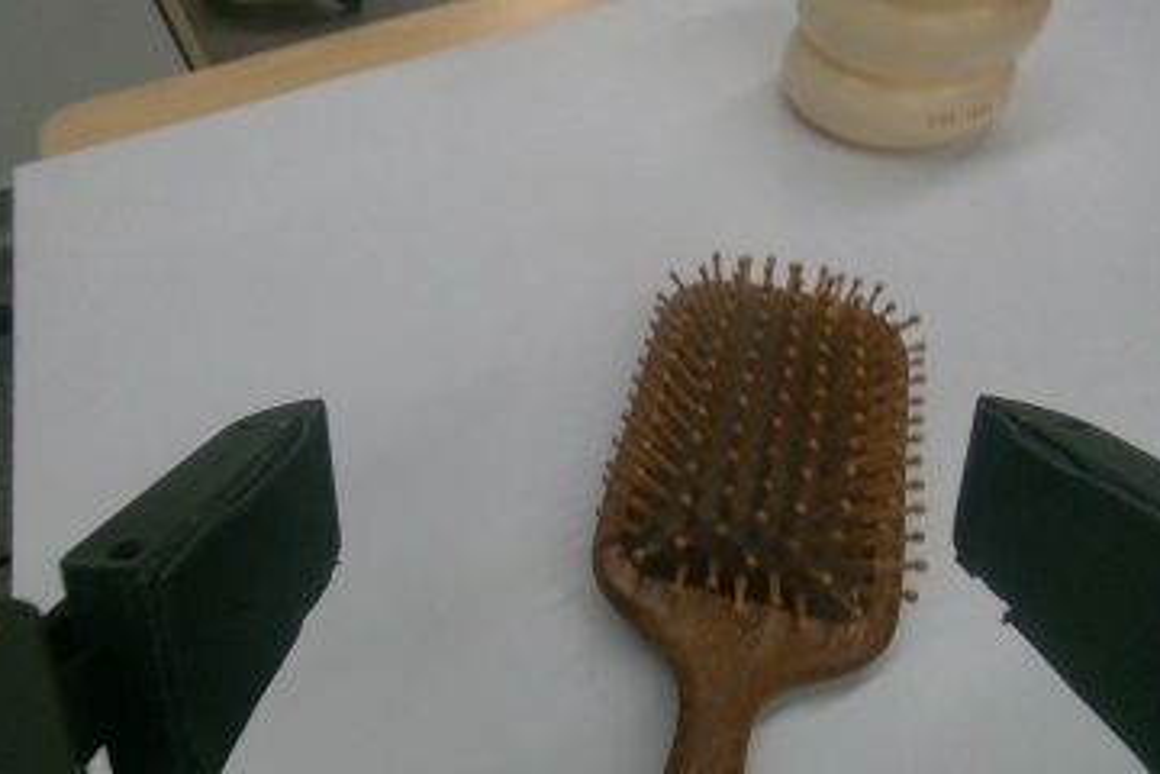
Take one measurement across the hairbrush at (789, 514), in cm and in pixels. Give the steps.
True size ≈ 8.6 cm
Edges: (600, 514), (913, 514)
Size in pixels = 913 - 600 = 313 px
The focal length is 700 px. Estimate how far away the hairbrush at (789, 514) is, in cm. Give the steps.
Distance = focal length × true size / size in pixels = 700 × 8.6 / 313 = 19.2 cm
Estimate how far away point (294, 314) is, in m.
0.268
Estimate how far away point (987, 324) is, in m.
0.252
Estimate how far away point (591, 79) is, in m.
0.362
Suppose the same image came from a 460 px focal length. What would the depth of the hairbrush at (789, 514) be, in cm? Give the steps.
Distance = focal length × true size / size in pixels = 460 × 8.6 / 313 = 12.6 cm
